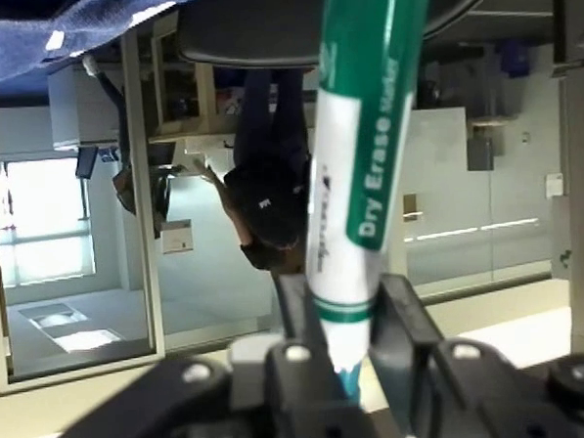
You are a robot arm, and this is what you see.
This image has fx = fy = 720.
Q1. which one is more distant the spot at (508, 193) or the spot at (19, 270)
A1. spot at (508, 193)

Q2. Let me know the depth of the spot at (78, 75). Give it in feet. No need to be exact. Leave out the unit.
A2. 16

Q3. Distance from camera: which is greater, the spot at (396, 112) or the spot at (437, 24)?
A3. spot at (437, 24)

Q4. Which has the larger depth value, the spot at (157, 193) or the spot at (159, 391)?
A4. spot at (157, 193)

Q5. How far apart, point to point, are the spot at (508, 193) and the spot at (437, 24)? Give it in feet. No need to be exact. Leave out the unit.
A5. 18

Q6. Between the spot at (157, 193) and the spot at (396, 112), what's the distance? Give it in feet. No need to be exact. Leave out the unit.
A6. 14

